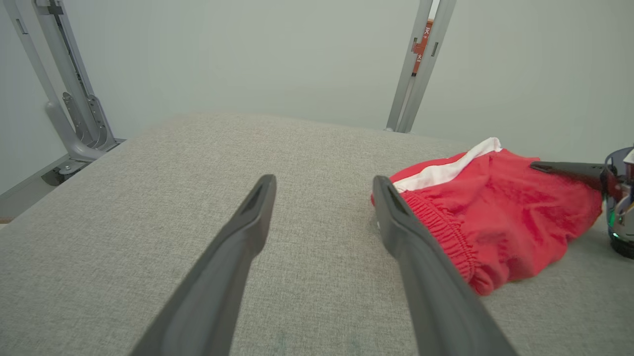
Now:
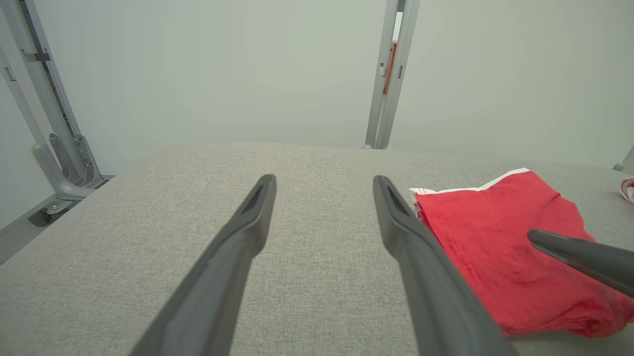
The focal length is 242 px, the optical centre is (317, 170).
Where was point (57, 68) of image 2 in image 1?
[70, 24]
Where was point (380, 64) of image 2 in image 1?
[414, 38]
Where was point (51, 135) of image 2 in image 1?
[65, 94]
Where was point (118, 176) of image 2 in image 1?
[128, 141]
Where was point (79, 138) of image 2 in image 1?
[92, 99]
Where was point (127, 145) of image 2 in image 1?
[140, 109]
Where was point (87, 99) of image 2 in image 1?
[100, 58]
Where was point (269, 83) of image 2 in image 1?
[290, 52]
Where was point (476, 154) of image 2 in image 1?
[506, 146]
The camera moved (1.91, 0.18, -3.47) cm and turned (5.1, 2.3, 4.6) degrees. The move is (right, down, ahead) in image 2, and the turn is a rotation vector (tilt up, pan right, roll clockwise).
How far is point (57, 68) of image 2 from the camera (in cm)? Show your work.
Match in image 1: (70, 24)
Lens distortion: too large to triangulate
Depth by eye ≈ 70.4 cm
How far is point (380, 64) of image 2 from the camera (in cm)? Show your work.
Match in image 1: (414, 38)
Lens distortion: small
With the camera's turn undone = (414, 38) rotated by (-5.1, -2.3, -4.6) degrees = (390, 60)
Shift in x = 390 - 380 = 10 px
Pixels from centre = 390 - 317 = 73 px
Depth = (focal length * move right - pixels from centre * move ahead) / shift = (242 * 1.91 - 73 * (-3.47)) / 10 = (462.22 - (-253.31)) / 10 = 715.53 / 10 = 71.6 cm
